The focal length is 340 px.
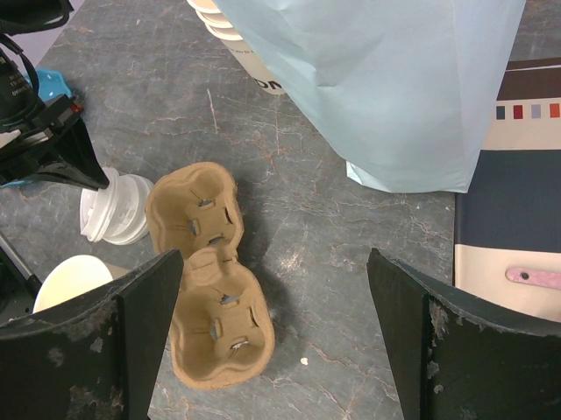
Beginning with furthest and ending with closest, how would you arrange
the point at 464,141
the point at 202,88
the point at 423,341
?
the point at 202,88
the point at 464,141
the point at 423,341

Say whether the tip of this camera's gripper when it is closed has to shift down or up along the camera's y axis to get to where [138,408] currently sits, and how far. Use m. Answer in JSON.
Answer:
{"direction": "down", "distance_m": 0.040}

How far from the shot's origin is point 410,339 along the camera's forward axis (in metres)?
0.103

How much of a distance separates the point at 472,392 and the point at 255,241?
0.990ft

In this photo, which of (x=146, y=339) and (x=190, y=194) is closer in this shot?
(x=146, y=339)

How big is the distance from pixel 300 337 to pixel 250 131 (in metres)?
0.235

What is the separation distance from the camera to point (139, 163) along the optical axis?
0.447 meters

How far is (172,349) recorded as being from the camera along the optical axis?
1.023 ft

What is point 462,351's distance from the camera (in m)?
0.075

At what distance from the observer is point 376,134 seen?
20.2cm

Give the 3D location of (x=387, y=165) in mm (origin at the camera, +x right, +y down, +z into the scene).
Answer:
(78, -32, 246)

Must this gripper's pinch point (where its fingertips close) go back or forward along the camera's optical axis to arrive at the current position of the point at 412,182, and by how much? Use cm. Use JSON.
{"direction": "forward", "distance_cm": 12.8}

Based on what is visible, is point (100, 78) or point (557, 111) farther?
point (100, 78)

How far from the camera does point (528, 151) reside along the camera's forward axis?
0.304m

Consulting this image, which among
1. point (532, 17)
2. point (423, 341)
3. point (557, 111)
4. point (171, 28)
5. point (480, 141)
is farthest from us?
point (171, 28)

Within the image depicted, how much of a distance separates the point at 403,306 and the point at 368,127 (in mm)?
117

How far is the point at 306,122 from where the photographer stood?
385mm

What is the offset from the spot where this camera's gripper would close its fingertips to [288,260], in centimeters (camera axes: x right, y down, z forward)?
(1.2, 3.0, 20.0)

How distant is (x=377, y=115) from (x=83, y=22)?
60.6 centimetres

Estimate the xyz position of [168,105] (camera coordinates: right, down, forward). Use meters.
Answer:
(-0.148, -0.141, 0.458)

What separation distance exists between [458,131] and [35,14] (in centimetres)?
30.7

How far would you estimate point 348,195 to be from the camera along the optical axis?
1.138ft

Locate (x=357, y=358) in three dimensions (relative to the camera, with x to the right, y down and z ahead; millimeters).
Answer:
(70, 132, 305)

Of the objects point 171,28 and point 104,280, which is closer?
point 104,280

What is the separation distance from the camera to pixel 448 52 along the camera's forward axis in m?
0.135

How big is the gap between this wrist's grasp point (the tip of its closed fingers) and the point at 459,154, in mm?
153

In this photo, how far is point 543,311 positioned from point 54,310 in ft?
1.076
